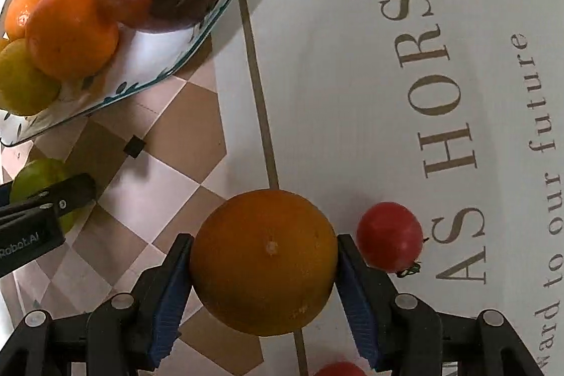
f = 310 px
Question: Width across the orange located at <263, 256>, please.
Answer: Somewhere near 49 mm.

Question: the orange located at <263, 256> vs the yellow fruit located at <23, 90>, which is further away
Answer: The yellow fruit sits farther back.

